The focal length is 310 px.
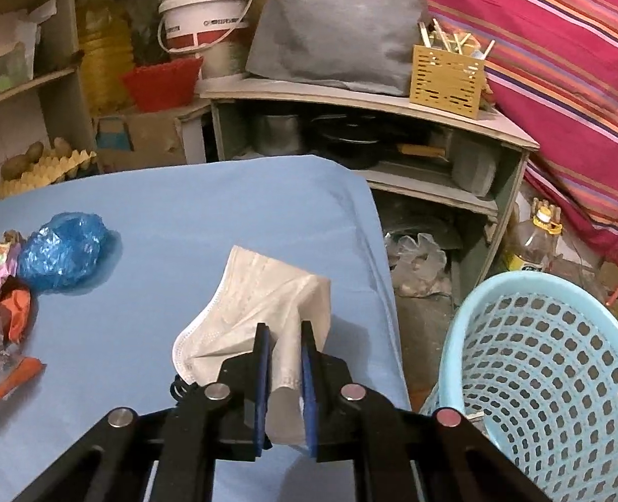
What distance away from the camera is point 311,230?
0.308 meters

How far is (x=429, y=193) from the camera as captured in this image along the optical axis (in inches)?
27.27

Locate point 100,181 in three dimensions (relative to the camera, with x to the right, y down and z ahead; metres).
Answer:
(-0.322, -0.111, 0.399)

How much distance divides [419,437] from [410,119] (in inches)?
32.96

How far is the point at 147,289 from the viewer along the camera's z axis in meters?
0.240

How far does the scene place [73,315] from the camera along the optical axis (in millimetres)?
209

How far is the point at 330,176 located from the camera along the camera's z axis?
1.336ft

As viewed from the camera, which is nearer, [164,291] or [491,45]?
[164,291]

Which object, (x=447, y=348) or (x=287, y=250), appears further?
(x=287, y=250)

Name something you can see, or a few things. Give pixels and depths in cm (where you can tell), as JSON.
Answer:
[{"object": "light blue basket", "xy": [547, 389]}, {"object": "bottle", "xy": [537, 238], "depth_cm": 77.8}, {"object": "white face mask", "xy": [260, 303], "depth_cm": 14.0}, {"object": "white bucket", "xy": [204, 21], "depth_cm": 68.6}, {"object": "red basin", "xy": [164, 81], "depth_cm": 63.0}]

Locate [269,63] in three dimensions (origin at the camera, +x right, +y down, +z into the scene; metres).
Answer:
(-0.101, -0.540, 0.774)

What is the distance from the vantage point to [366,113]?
750 millimetres

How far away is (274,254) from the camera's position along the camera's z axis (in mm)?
279

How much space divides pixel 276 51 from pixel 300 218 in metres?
0.679

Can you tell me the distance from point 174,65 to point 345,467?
81.8cm

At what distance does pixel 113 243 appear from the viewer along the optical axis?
286 millimetres

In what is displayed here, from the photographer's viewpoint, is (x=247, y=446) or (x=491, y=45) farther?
(x=491, y=45)

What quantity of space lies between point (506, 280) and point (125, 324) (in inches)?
12.59
